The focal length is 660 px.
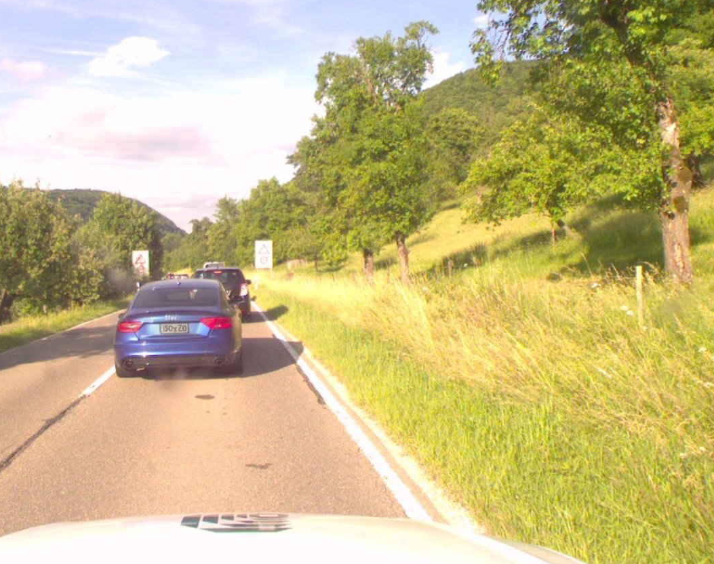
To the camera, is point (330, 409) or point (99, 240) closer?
point (330, 409)

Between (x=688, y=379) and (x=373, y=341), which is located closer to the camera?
(x=688, y=379)

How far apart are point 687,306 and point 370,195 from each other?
13936 millimetres

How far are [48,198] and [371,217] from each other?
13049 mm

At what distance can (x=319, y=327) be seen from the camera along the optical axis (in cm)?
1409

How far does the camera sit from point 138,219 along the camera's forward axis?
180ft

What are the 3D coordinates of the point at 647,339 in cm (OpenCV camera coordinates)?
(250, 50, 654)

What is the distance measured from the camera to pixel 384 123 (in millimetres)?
21496

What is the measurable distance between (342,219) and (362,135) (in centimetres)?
495

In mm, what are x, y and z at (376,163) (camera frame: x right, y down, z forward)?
(463, -3858, 22055)

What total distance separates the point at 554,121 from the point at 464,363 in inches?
170

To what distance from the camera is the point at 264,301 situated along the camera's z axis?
1060 inches

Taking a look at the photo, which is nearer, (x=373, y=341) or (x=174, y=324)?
(x=174, y=324)

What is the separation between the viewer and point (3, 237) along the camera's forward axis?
23.3 metres

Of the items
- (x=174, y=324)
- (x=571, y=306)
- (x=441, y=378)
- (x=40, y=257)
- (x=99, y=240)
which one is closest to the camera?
(x=441, y=378)

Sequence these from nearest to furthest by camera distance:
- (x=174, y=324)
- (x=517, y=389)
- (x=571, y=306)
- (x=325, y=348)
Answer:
(x=517, y=389)
(x=174, y=324)
(x=571, y=306)
(x=325, y=348)

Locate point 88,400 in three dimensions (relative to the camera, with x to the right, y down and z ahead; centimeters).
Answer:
(-320, 140, 738)

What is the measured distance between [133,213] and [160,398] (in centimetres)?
5094

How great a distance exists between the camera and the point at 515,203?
2314cm

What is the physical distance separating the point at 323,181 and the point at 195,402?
18.8 meters

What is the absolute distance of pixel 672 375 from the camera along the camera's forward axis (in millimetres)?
6264

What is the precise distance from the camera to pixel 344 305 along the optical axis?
1667cm

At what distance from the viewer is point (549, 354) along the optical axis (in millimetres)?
7569
